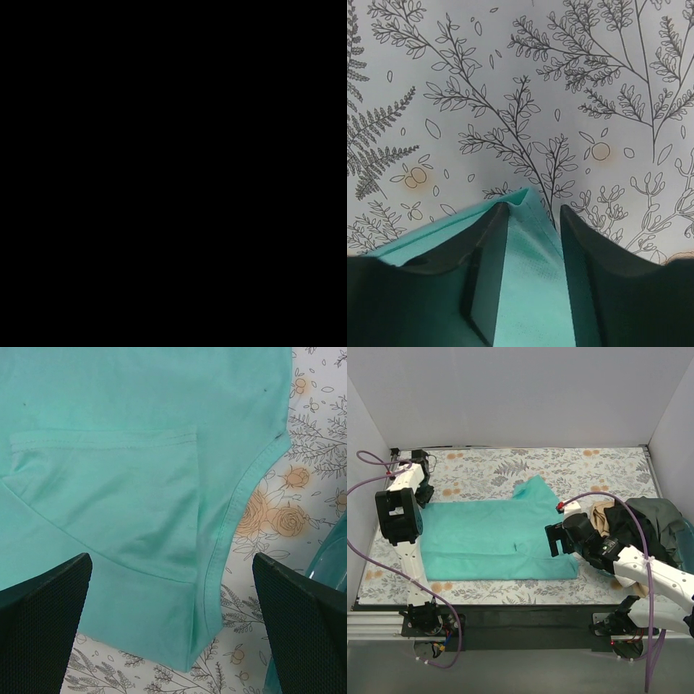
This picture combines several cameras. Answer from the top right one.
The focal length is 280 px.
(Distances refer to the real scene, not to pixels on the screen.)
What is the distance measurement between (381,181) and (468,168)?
0.158 feet

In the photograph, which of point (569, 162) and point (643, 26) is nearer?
point (643, 26)

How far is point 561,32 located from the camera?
0.386 feet

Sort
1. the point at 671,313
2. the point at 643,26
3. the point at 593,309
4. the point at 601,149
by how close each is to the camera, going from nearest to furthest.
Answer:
the point at 671,313 < the point at 593,309 < the point at 643,26 < the point at 601,149

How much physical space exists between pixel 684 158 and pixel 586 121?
2.03 inches

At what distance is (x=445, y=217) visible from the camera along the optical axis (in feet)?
0.520

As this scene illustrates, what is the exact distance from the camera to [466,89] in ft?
0.429

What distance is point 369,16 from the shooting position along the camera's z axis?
12.3 centimetres

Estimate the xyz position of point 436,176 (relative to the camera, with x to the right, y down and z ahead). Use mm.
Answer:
(-43, 2, 149)

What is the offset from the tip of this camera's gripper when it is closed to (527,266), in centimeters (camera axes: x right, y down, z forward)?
(-0.2, 3.5, 1.6)

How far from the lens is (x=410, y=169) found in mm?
149

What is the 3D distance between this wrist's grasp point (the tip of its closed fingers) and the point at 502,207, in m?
0.017

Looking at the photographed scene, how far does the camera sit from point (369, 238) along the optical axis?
0.169 m

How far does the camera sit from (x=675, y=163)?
0.135m

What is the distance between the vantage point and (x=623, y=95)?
0.125 meters

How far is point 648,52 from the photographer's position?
118 mm

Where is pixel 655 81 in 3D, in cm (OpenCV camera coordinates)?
(5.9, -4.0, 12.2)

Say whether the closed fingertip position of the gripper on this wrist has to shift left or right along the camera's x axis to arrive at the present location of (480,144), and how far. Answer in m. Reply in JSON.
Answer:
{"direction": "left", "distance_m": 0.026}

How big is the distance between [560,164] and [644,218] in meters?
0.055

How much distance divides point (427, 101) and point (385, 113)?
0.071 ft

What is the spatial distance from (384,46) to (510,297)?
15.2 cm

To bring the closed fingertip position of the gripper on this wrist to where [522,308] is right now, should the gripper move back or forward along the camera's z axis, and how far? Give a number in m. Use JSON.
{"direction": "forward", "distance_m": 0.030}

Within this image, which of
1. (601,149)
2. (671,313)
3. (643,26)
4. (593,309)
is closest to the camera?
(671,313)

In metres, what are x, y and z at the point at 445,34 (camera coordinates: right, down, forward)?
(-0.032, -0.059, 0.123)

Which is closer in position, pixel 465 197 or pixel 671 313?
pixel 671 313

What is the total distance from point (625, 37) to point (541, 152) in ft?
0.203
